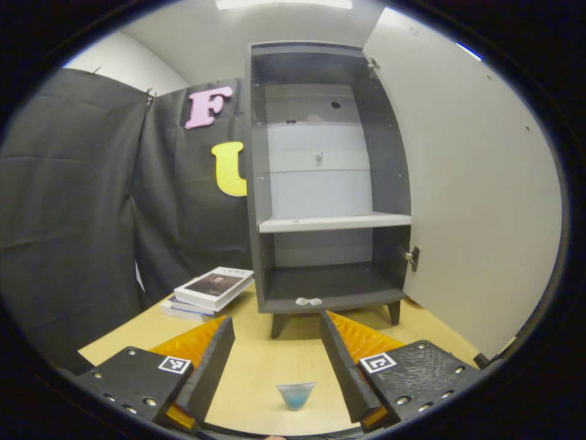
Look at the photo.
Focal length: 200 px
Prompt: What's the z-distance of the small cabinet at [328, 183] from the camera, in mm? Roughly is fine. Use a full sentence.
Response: In this image, the depth of the small cabinet at [328, 183] is roughly 704 millimeters.

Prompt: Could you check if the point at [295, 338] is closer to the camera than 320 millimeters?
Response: Nope.

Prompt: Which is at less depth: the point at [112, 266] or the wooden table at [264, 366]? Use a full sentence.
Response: When the point at [112, 266] and the wooden table at [264, 366] are compared by distance to the camera, the closer is the wooden table at [264, 366].

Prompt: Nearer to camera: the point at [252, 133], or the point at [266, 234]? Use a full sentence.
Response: When the point at [252, 133] and the point at [266, 234] are compared by distance to the camera, the closer is the point at [252, 133].

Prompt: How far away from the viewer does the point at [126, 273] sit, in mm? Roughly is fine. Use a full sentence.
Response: The distance from the camera to the point at [126, 273] is 714 millimeters.

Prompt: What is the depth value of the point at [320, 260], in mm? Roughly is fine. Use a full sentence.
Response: Along the camera's viewing axis, the point at [320, 260] is 702 millimeters out.

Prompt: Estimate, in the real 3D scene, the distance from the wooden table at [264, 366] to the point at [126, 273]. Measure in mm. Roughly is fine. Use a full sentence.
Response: The wooden table at [264, 366] and the point at [126, 273] are 906 millimeters apart.

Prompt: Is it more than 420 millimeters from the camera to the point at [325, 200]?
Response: Yep.

